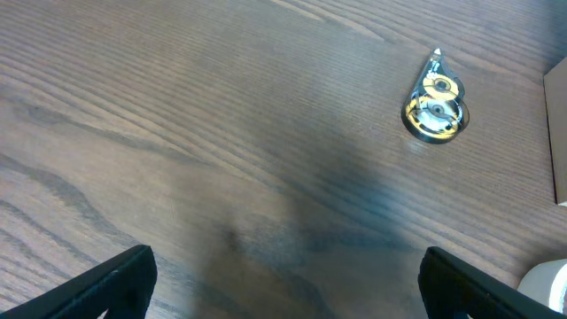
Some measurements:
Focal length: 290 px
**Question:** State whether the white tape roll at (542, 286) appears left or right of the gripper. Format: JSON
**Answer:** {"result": "right"}

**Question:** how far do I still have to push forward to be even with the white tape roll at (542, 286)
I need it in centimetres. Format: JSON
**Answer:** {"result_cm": 3.8}

